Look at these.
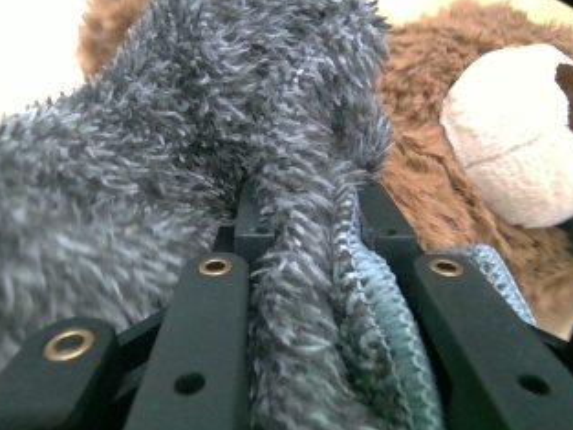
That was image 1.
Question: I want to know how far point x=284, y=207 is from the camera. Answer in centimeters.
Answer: 8.7 cm

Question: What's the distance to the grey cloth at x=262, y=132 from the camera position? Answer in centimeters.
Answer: 9.8 cm

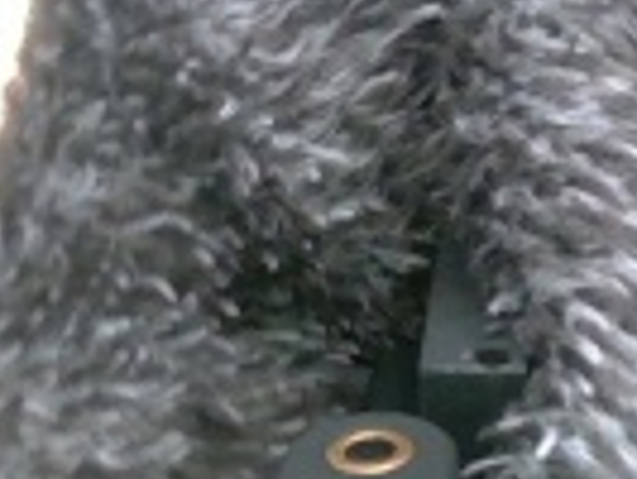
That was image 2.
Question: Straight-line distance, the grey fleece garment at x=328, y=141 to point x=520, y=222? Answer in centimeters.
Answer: 2.6 cm

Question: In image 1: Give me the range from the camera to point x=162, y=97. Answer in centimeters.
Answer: 11.2 cm

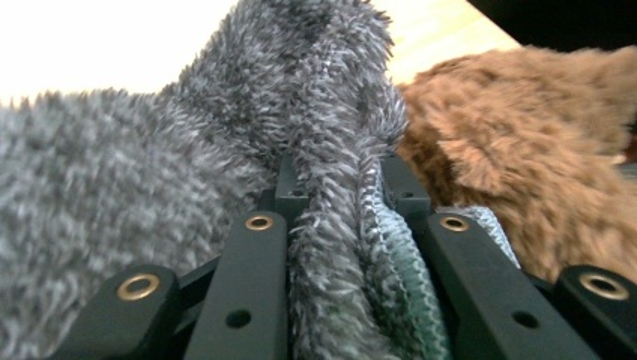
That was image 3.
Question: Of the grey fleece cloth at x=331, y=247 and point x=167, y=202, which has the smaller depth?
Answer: the grey fleece cloth at x=331, y=247

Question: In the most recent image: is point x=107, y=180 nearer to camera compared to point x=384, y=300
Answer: nope

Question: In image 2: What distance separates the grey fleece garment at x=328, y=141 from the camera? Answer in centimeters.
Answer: 11.1 cm

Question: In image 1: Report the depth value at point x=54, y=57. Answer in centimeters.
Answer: 25.8 cm

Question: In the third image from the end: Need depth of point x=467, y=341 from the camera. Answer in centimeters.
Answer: 5.6 cm

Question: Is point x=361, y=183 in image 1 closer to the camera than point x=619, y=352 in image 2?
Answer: nope

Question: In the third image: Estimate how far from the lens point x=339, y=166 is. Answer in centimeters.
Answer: 8.6 cm

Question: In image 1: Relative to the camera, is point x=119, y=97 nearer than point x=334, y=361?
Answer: nope

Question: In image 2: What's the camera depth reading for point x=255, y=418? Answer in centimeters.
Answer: 11.4 cm

